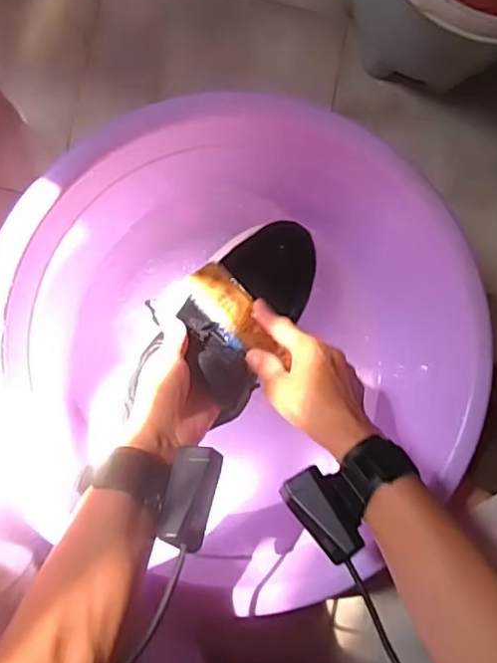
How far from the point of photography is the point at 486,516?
550 millimetres

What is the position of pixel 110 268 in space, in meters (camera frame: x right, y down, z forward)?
(-0.147, -0.069, 0.627)

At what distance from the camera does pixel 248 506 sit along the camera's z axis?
62.9 centimetres

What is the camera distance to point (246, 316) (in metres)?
0.568

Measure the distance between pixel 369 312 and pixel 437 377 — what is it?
4.43 inches

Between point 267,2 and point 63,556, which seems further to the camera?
point 267,2

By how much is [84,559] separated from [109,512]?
35 mm

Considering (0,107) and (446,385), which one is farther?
(0,107)

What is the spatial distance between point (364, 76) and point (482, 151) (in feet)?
0.584

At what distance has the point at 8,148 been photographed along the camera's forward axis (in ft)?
2.145

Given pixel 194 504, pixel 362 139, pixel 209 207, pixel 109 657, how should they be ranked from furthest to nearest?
pixel 209 207, pixel 362 139, pixel 194 504, pixel 109 657

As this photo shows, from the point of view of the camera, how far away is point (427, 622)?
0.379 meters

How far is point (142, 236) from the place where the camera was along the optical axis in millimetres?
632

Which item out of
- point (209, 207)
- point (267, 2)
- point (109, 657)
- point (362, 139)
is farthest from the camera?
point (267, 2)

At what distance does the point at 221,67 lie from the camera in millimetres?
701

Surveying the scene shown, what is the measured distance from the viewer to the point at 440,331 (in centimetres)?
57.1

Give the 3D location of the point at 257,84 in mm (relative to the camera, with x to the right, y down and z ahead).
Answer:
(12, -300, 702)

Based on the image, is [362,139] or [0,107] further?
[0,107]

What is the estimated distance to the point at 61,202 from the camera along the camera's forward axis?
1.645ft

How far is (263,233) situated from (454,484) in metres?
0.311

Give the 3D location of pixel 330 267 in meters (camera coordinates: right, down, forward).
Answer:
(0.095, -0.075, 0.675)

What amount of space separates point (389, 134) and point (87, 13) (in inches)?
15.34
